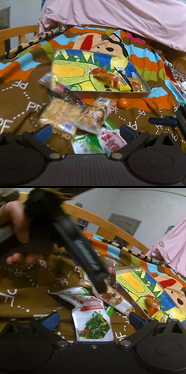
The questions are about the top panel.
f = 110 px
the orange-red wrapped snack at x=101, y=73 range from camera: 34 centimeters
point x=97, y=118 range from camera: 18 centimeters
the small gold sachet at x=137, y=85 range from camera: 38 centimeters
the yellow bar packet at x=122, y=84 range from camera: 36 centimeters
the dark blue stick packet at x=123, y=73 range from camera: 43 centimeters
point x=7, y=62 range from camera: 27 centimeters
